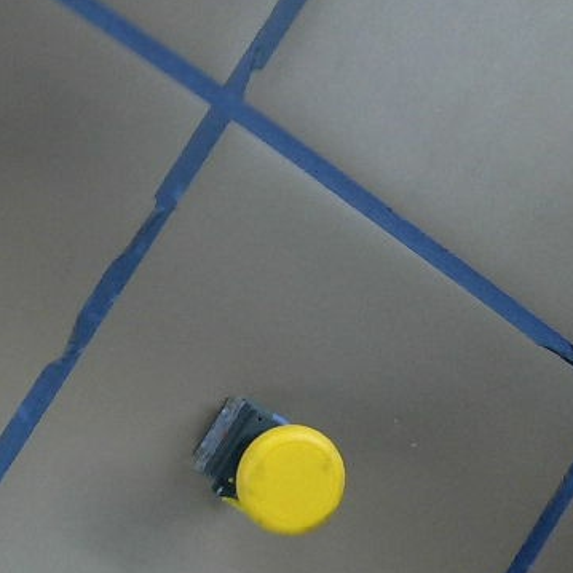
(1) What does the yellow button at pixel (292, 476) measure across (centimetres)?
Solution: Maybe 3.9 cm.
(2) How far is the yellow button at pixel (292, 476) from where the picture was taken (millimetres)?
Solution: Somewhere near 260 mm.
